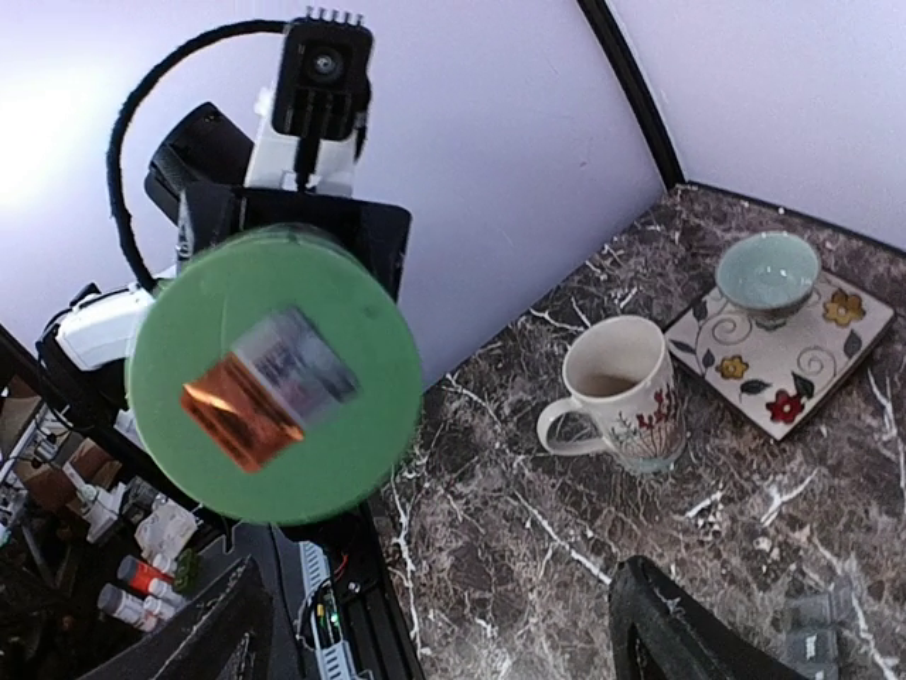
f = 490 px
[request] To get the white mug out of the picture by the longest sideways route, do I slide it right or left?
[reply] left
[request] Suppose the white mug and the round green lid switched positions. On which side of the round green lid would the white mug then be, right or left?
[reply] left
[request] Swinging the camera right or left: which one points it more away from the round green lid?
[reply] right
